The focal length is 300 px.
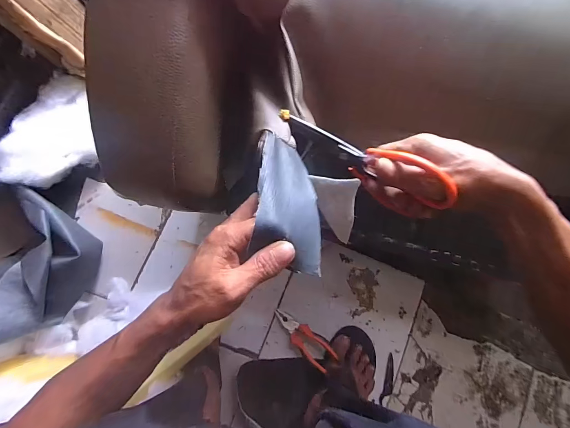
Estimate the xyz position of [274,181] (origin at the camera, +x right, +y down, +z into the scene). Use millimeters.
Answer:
(-10, -31, 287)

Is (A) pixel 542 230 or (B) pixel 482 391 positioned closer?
(A) pixel 542 230

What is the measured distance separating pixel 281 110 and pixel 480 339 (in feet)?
2.275

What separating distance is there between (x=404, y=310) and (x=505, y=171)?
485 millimetres

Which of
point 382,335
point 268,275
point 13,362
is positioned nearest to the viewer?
point 268,275

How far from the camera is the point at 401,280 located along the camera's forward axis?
689 mm

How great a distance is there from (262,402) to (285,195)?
1.690 feet

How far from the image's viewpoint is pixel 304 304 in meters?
0.661

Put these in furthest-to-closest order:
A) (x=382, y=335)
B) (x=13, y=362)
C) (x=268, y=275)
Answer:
(x=382, y=335) > (x=13, y=362) > (x=268, y=275)

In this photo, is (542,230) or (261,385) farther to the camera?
(261,385)

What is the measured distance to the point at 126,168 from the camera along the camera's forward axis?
0.924ft

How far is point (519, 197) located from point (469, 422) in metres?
0.642

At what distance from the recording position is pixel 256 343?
0.640 metres

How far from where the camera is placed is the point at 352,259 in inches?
26.93

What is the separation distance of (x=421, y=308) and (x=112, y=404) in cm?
62.4

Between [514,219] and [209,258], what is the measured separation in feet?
0.936

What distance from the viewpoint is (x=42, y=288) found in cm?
50.7

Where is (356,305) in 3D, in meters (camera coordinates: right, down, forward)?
(0.158, 0.203, 0.670)

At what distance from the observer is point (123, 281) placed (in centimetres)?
61.2

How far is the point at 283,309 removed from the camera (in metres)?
0.651

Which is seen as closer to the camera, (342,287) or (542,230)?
(542,230)

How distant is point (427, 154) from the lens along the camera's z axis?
0.306 meters

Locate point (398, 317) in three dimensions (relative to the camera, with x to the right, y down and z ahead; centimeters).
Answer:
(25.4, 23.2, 67.8)
